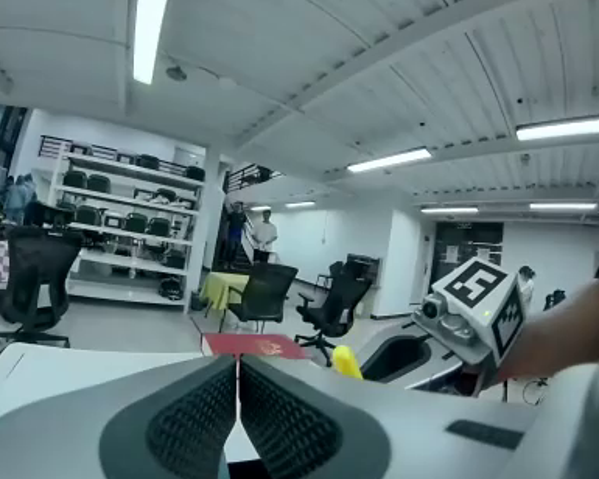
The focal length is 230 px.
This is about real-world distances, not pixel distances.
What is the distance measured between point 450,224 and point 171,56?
22.951 feet

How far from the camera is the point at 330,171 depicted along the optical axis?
4.984 metres

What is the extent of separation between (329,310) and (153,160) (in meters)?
2.919

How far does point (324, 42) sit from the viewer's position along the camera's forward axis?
1.767 metres

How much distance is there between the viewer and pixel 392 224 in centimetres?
521.2

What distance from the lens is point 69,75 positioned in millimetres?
1674

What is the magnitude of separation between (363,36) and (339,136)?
1.769 meters

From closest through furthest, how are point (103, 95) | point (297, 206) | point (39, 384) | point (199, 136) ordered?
point (39, 384)
point (103, 95)
point (199, 136)
point (297, 206)

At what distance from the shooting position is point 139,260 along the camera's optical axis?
273.4 cm

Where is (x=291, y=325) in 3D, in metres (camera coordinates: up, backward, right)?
(-1.320, -3.523, -0.086)

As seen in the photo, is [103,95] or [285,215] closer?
[103,95]

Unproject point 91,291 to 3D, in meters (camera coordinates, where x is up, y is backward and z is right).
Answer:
(-0.705, -2.207, -2.615)

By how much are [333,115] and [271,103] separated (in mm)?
827

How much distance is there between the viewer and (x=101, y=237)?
3.802 m

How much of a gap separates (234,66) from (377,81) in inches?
58.69

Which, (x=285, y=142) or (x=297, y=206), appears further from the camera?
(x=297, y=206)

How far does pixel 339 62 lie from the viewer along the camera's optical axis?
2004mm

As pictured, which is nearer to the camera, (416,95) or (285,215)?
(416,95)

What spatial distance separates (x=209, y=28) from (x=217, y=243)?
4.557 metres

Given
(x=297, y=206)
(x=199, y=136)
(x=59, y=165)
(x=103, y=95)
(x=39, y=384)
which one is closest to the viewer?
(x=39, y=384)

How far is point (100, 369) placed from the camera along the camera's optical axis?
0.352 meters

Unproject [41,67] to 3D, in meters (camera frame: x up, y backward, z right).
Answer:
(2.233, -1.362, -3.003)

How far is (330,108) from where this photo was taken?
9.126 feet
